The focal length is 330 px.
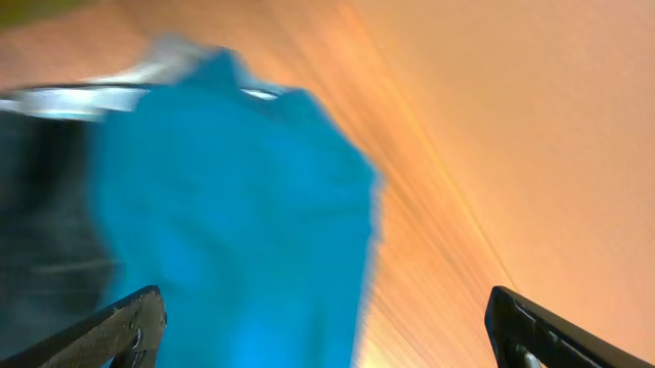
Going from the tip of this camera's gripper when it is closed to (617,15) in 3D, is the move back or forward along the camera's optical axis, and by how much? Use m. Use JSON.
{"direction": "forward", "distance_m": 0.192}

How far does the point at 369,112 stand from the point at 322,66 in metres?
0.093

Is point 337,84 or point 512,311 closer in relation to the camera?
point 512,311

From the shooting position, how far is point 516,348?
82mm

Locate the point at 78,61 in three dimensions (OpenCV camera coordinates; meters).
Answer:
(-0.226, -0.111, 0.296)

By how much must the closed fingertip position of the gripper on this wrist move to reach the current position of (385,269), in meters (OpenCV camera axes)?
(0.079, 0.082, 0.360)

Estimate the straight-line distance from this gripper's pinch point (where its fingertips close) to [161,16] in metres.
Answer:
0.367

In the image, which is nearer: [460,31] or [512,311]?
[512,311]

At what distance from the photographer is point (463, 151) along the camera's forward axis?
0.493 metres

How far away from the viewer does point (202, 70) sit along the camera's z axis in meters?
0.344

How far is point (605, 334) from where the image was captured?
529 millimetres

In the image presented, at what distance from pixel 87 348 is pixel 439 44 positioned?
444mm

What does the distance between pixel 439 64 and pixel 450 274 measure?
1.031 ft

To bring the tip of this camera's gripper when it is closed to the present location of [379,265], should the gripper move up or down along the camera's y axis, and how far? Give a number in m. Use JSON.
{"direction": "down", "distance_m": 0.076}

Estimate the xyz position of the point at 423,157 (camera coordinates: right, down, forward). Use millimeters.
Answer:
(149, -42, 523)

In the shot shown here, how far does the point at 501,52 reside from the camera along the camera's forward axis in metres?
0.368

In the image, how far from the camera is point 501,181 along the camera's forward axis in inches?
18.82

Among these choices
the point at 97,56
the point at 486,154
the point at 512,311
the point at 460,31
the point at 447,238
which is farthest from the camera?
the point at 447,238

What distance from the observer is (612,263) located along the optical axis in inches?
17.35

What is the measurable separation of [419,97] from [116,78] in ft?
1.233

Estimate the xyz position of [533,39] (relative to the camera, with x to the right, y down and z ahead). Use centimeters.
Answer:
(21.2, -15.0, 33.9)

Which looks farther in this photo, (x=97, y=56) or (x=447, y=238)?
(x=447, y=238)

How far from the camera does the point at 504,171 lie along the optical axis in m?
0.465

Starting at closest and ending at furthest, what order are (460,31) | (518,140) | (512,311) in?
(512,311) < (460,31) < (518,140)

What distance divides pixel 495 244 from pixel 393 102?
30.3cm

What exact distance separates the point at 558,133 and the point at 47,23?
529 millimetres

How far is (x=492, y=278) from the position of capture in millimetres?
574
